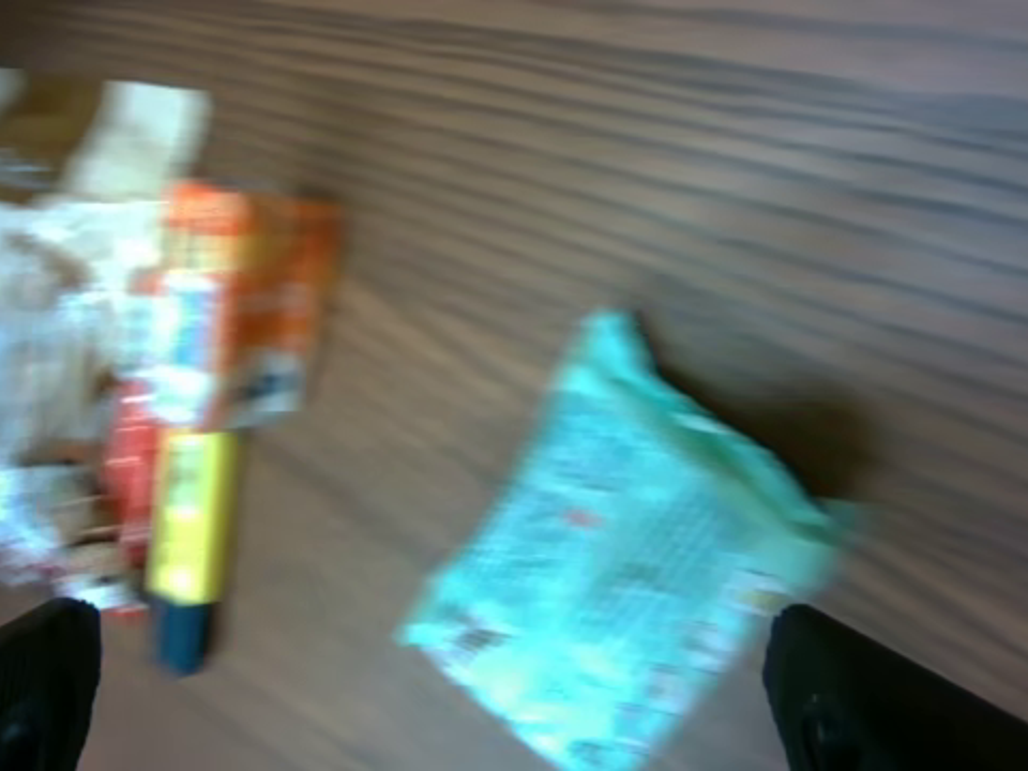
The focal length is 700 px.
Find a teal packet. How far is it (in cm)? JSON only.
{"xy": [654, 536], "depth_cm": 17.2}
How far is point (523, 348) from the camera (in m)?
0.209
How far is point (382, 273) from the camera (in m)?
0.229
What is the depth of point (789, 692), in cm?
8.9
